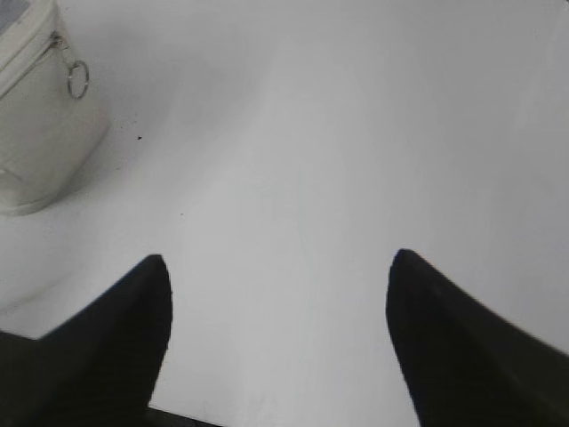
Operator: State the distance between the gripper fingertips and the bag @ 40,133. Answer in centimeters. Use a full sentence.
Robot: The Euclidean distance from the gripper fingertips to the bag @ 40,133 is 26.0cm.
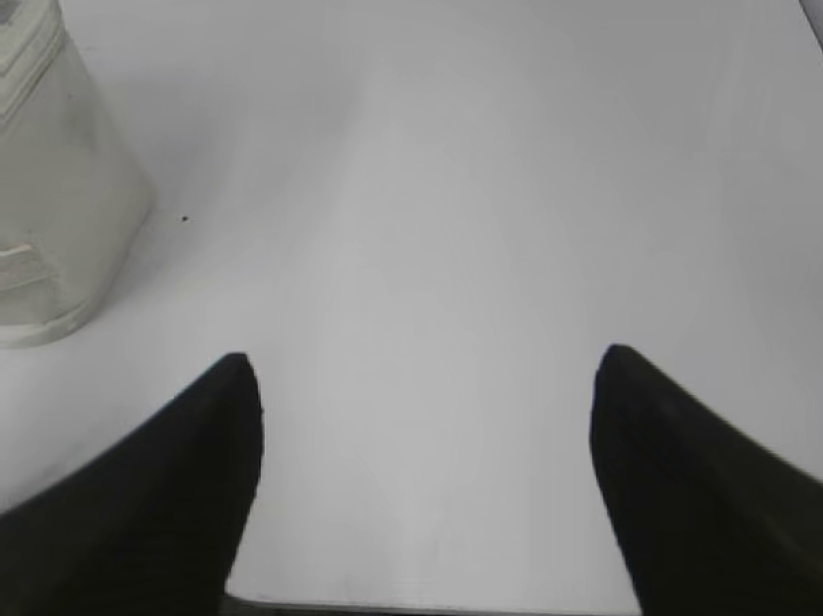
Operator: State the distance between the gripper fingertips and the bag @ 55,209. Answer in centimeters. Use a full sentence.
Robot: The Euclidean distance from the gripper fingertips to the bag @ 55,209 is 28.7cm.
